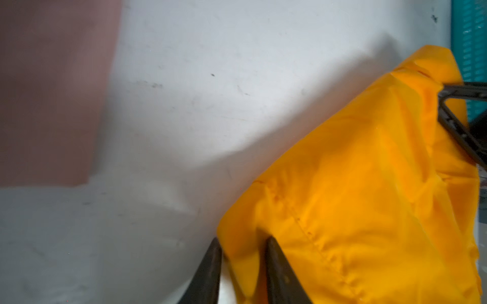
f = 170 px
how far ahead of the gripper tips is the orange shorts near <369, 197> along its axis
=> around 2.0 cm
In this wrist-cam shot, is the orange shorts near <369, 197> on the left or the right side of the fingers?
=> right
